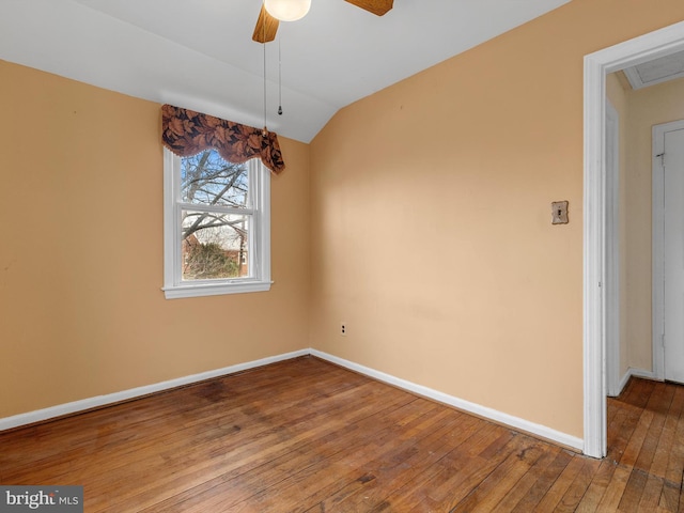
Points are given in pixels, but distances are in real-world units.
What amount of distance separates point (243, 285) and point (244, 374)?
34.1 inches

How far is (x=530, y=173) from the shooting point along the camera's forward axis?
225cm

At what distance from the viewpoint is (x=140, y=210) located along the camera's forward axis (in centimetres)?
287

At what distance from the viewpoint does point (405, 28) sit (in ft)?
7.84

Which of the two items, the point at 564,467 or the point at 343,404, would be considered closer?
the point at 564,467

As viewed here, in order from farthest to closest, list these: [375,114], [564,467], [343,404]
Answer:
[375,114] → [343,404] → [564,467]

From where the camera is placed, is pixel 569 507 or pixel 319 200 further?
pixel 319 200

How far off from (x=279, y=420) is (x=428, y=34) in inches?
115

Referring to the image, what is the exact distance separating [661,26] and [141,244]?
3.64 meters

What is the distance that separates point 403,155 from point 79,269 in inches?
107

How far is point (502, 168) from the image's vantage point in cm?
239

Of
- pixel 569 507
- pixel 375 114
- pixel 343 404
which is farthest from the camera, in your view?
pixel 375 114

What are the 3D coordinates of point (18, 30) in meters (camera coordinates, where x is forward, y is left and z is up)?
(2.18, 2.02, 1.42)

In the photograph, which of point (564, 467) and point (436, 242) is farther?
point (436, 242)

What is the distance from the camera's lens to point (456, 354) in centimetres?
267

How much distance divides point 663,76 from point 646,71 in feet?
0.76

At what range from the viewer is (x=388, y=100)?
313cm

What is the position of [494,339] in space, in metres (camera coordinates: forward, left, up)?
(2.45, -1.07, -0.58)

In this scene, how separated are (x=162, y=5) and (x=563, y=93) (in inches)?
100

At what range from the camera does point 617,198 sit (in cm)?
289

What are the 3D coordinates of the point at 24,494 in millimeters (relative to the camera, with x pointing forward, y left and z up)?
(1709, 1562, -1168)

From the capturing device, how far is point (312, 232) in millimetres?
4027

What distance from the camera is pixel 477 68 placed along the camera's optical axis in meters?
2.51
